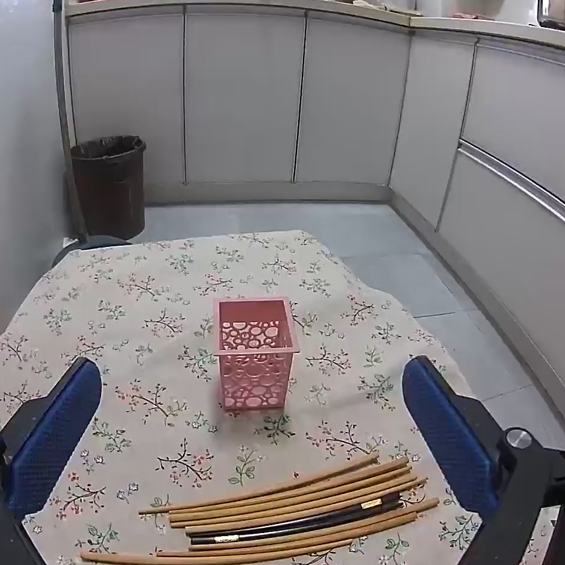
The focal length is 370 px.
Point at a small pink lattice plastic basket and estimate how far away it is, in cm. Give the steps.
Pixel: (255, 352)
Edges: (217, 355), (297, 351)
Apparent size = √((297 − 217)² + (355 − 351)²) = 80 px
Actual size ≈ 7.2 cm
Depth = focal length × actual size ÷ apparent size = 370 × 7.2 ÷ 80 = 33.3 cm
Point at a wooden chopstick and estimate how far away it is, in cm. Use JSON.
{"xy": [390, 466], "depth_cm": 31.1}
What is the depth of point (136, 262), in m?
0.58
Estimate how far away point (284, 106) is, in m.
1.22
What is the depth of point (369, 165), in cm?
138.5
